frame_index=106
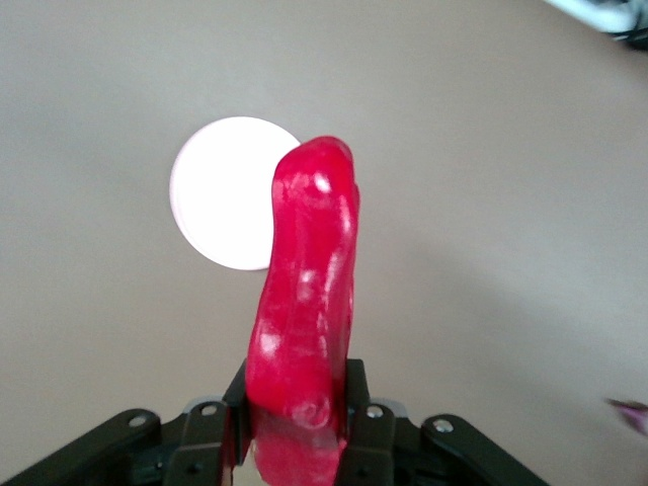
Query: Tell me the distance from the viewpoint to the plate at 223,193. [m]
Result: Roughly 0.534 m from the viewpoint.
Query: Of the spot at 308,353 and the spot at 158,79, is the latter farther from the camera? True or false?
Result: True.
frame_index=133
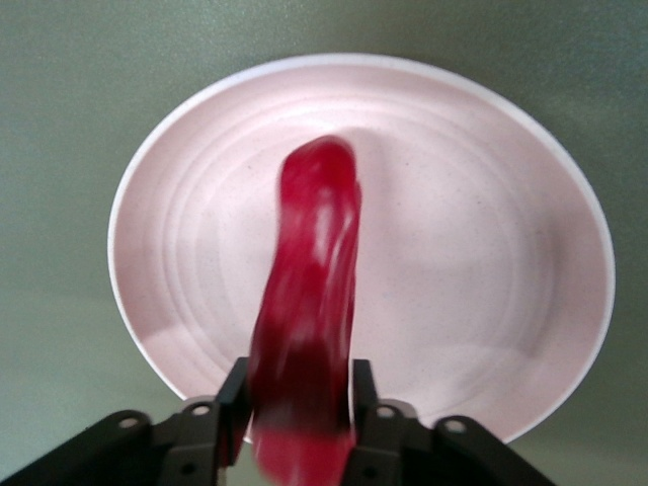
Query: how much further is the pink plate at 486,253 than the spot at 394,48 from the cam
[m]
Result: 0.026 m farther.
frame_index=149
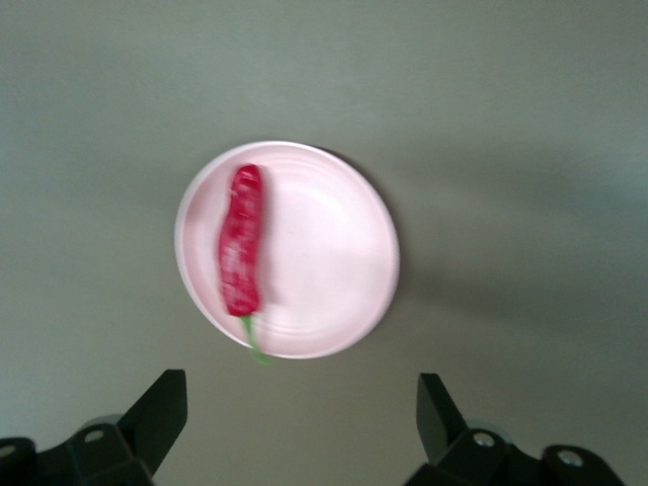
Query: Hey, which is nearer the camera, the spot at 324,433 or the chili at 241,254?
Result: The chili at 241,254 is nearer.
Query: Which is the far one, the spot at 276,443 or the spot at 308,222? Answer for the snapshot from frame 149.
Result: I'd go with the spot at 276,443.
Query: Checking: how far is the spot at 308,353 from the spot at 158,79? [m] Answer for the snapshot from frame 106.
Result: Straight line: 0.537 m.
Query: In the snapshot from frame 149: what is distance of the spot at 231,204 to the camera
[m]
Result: The depth is 0.330 m.
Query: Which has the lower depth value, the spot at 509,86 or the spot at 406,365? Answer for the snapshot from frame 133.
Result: The spot at 509,86 is the nearer one.
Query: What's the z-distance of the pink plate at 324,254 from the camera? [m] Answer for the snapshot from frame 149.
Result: Roughly 0.356 m.
